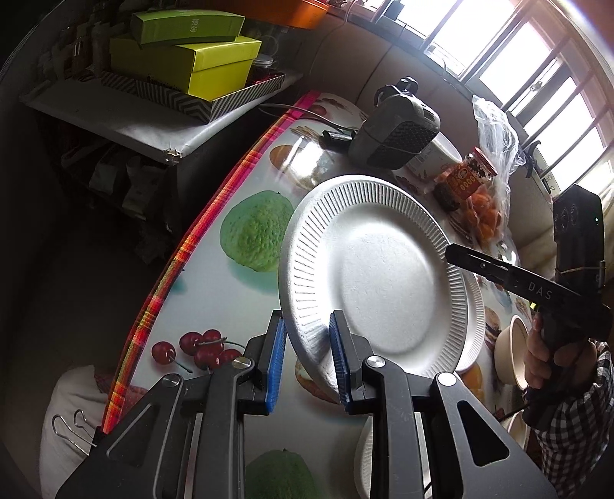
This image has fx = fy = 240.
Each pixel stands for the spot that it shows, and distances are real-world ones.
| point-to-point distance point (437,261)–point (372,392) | 15 centimetres |
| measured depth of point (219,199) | 22 centimetres |
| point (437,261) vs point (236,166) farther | point (236,166) |
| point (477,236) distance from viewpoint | 41 centimetres |
